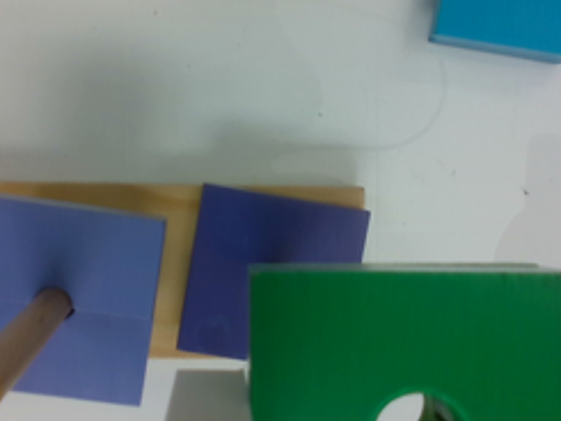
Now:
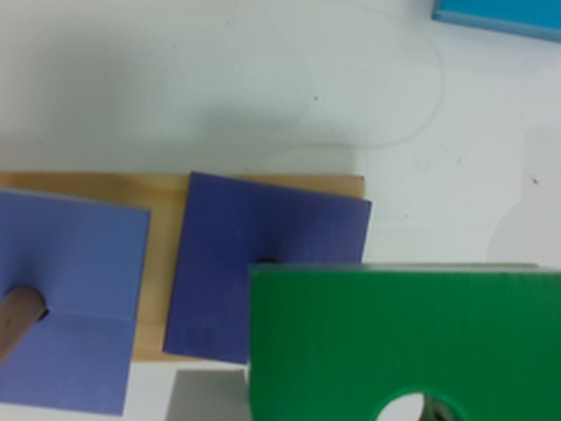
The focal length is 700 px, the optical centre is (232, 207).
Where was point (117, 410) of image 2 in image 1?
[136, 401]
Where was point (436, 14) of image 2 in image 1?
[432, 37]
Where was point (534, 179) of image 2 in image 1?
[526, 188]
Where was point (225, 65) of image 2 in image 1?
[236, 83]
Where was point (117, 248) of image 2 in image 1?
[137, 254]
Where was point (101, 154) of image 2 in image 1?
[121, 166]
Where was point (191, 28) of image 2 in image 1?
[204, 50]
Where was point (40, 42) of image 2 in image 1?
[65, 62]
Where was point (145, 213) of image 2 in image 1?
[161, 223]
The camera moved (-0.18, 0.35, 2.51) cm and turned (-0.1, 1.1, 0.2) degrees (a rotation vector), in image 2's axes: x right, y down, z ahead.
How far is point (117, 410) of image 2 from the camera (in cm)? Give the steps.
Same point in image 1: (136, 401)
Lens distortion: small
Without the rotation = (136, 401) rotated by (0.1, -1.1, -0.2) degrees = (123, 401)
Parallax in y = 401 - 410 = -9 px, too small to triangulate
Estimated depth: about 25.7 cm
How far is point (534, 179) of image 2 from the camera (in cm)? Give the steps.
Same point in image 1: (526, 188)
Lens distortion: small
Without the rotation = (526, 188) rotated by (0.1, -1.1, -0.2) degrees = (510, 186)
Parallax in x = 510 - 534 = -24 px
Pixels from centre = 510 - 232 = 278 px
Depth = (focal length * move right - pixels from centre * move ahead) / parallax = (700 * (-0.18) - 278 * 2.51) / (-24) = (-126 - 697.78) / (-24) = -823.78 / (-24) = 34.3 cm
